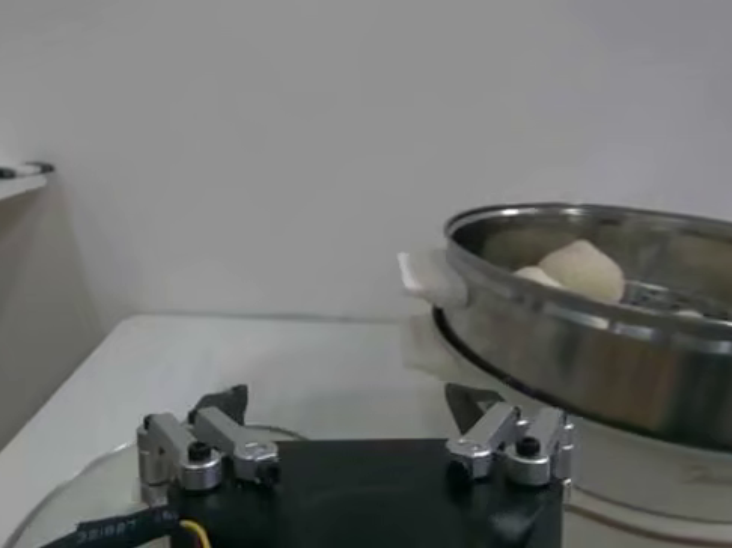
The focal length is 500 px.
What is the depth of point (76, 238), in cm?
70.8
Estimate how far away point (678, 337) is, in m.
0.250
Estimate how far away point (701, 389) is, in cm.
25.3
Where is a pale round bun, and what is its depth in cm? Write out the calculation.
Position in the image: (580, 267)
Edge pixels: (556, 251), (621, 294)
Apparent span = √((621 − 556)² + (294 − 251)²) = 78 px
Actual span ≈ 6.5 cm
Distance from the camera = focal length × actual span ÷ apparent span = 500 × 6.5 ÷ 78 = 41.7 cm
